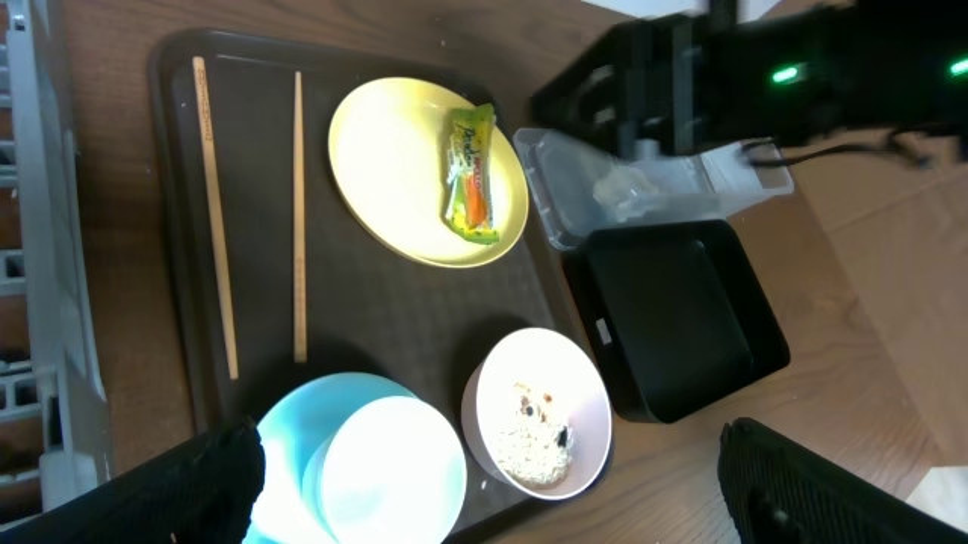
Query: In this picture, the white scrap @ column 620, row 188 is left of the gripper or right?
Result: Right
Query: I need to center on the light blue bowl @ column 365, row 460. Shift left or right?
Result: Left
Query: In the gripper frame, how far must I translate up or down so I'm aligned with the light blue bowl @ column 365, row 460 (mm)? A rough figure will do. Say it as you would aloud.
Result: Down one hundred eleven millimetres
Query: Along the direction of approach, how far does the white scrap @ column 620, row 188 lie ahead of the tips (mm)? A rough figure will do. Say it as you would aloud.
Result: Three hundred fifty-four millimetres
